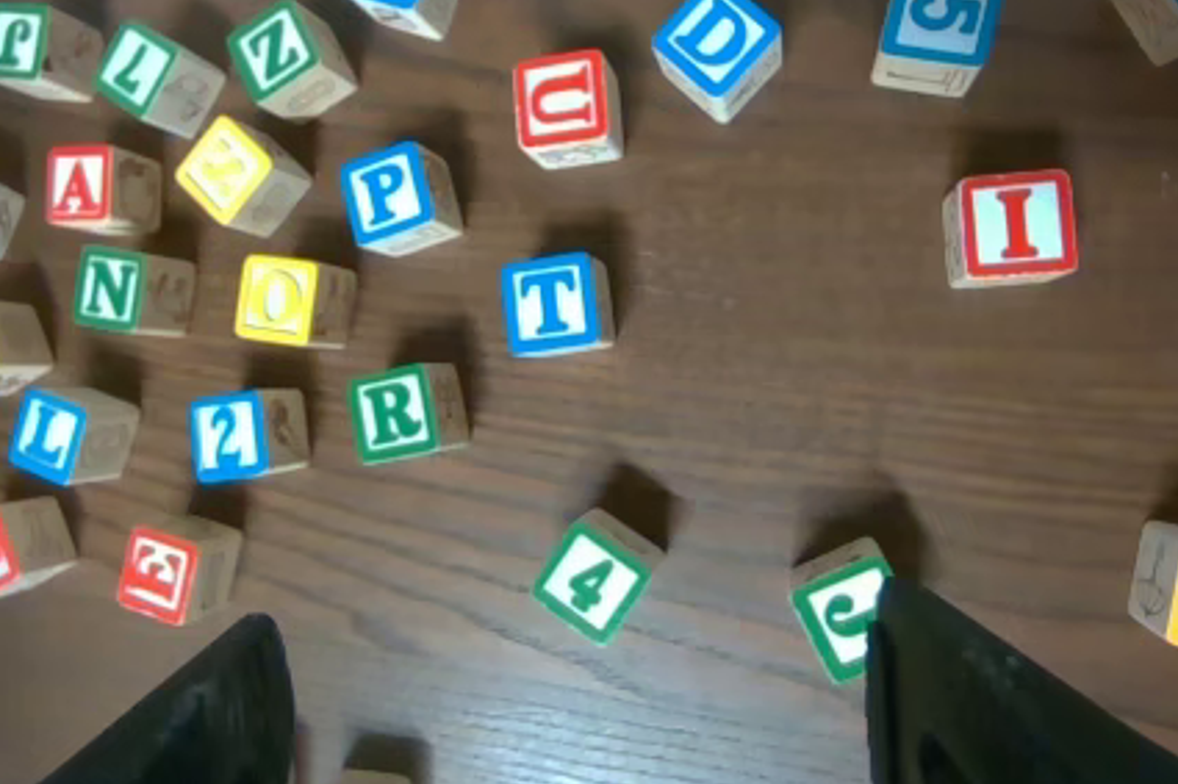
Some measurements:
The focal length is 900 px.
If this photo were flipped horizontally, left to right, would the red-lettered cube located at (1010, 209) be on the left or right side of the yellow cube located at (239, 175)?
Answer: left
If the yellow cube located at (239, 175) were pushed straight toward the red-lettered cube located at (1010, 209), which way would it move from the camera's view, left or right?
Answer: right
